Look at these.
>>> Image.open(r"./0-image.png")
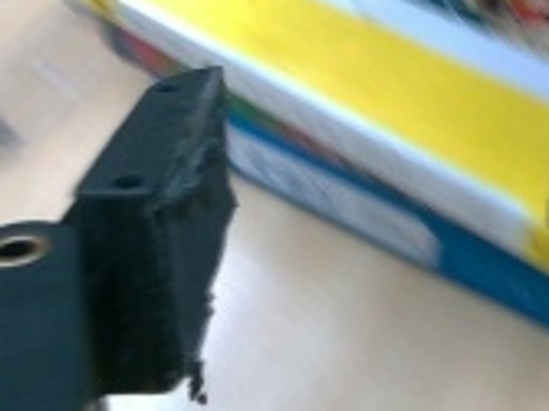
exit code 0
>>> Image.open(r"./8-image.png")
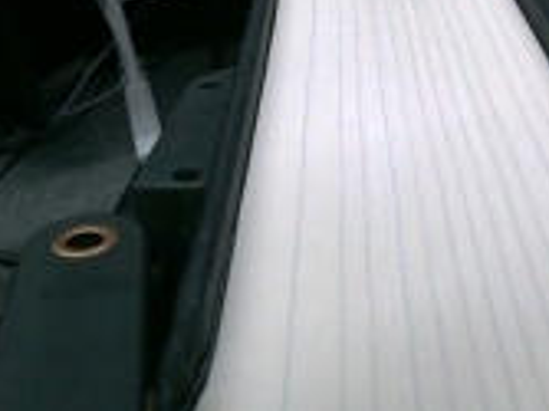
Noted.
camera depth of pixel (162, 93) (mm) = 1841
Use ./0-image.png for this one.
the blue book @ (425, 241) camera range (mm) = 226
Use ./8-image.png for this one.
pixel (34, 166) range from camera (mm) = 1696
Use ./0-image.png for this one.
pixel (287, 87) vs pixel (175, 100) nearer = pixel (175, 100)
